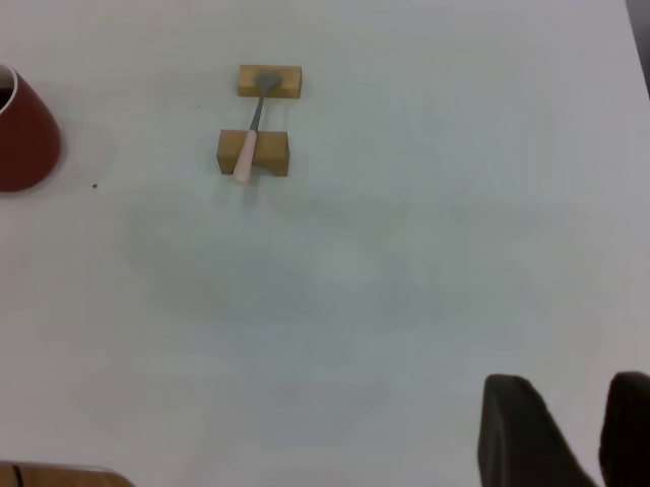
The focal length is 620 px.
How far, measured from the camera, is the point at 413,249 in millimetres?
525

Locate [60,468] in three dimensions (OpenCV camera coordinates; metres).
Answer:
(-0.182, 0.155, 0.438)

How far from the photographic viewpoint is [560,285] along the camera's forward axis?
1.680ft

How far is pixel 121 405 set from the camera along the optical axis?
46.0 centimetres

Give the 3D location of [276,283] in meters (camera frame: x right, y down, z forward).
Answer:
(-0.035, 0.029, 0.508)

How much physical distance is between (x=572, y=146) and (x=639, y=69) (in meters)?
0.130

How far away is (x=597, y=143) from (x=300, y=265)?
0.998 ft

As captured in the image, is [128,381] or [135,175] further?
[135,175]

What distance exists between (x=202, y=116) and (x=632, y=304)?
41.1cm

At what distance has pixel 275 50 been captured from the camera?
0.629 metres

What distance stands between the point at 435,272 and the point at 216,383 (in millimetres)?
198

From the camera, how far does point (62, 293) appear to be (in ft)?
1.646

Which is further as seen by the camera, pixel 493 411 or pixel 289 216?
pixel 289 216

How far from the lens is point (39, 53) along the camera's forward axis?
62.1 centimetres

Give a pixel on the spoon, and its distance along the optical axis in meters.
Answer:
[250, 141], 0.542 meters

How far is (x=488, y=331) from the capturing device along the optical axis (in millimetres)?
492

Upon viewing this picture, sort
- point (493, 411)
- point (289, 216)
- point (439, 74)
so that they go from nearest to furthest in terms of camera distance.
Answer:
point (493, 411), point (289, 216), point (439, 74)

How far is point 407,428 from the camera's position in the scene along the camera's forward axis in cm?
45.6
